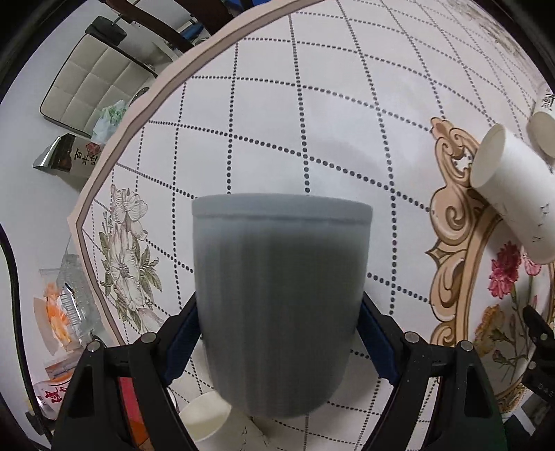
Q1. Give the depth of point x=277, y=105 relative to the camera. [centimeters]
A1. Depth: 14.3 cm.

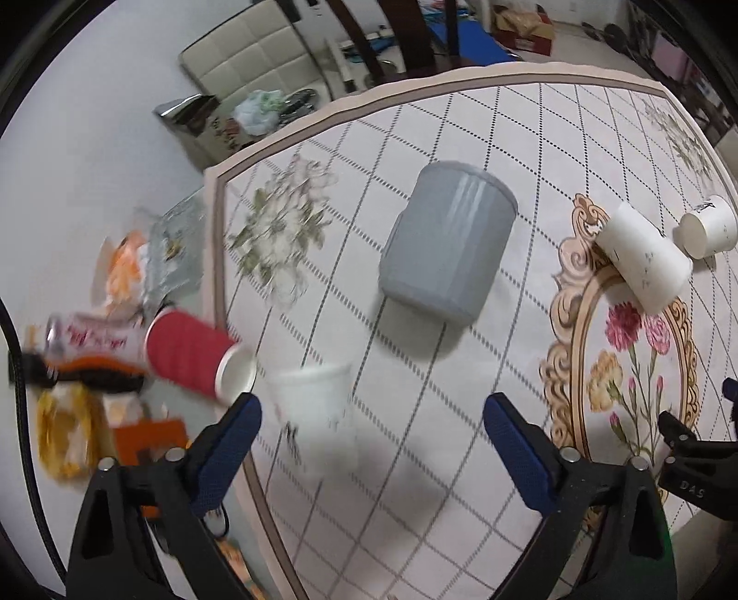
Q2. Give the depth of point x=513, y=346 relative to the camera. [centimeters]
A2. Depth: 21.7 cm.

